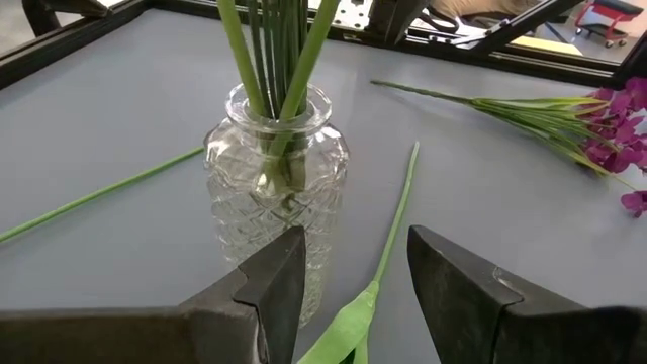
[request] Is the separation between the green flower stem at 167,165 and the tool tip below 400 millimetres? Yes or no?
[reply] yes
[request] how far do I still have to push forward to be even with the magenta blossom at 630,202
A rough figure will do.
[reply] ~168 millimetres
[request] lateral offset of the magenta blossom at 630,202 from the end effector's fingertips. A rough figure will do.
[reply] 257 millimetres to the right
